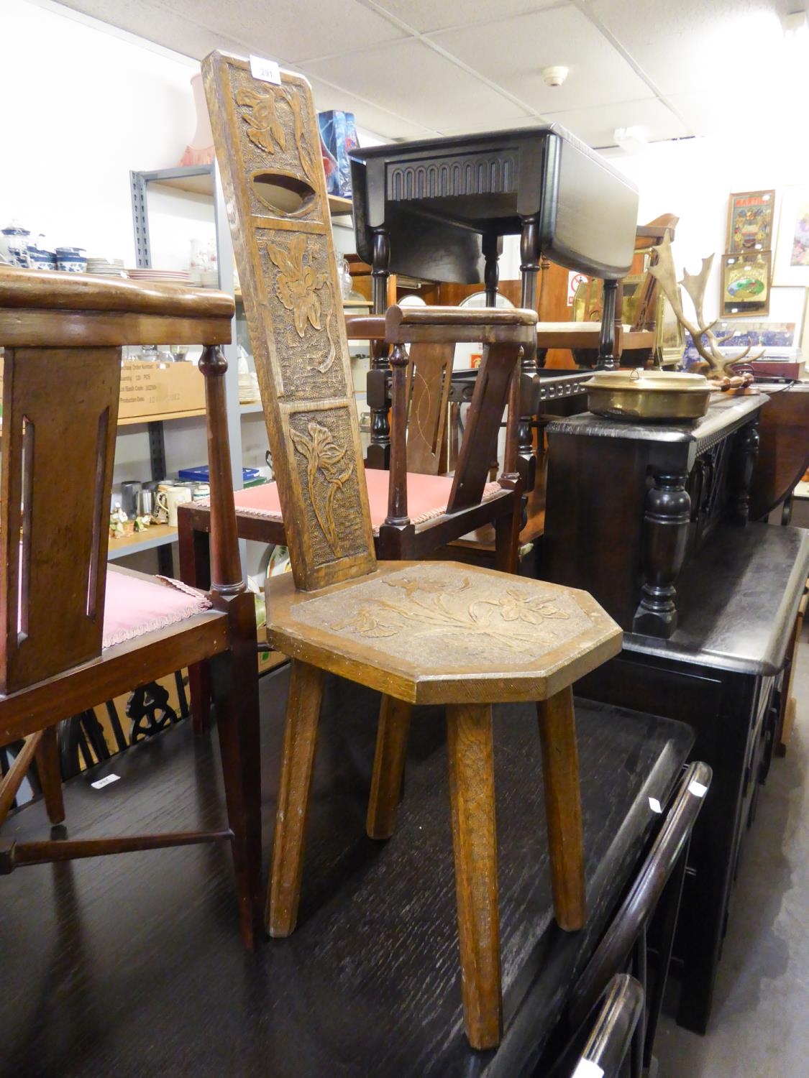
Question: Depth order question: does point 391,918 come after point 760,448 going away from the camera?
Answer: no

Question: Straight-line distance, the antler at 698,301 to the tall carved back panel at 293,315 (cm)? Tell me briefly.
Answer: Around 147.6 cm.

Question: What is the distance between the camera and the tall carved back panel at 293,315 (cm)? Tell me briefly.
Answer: 102.4 cm.

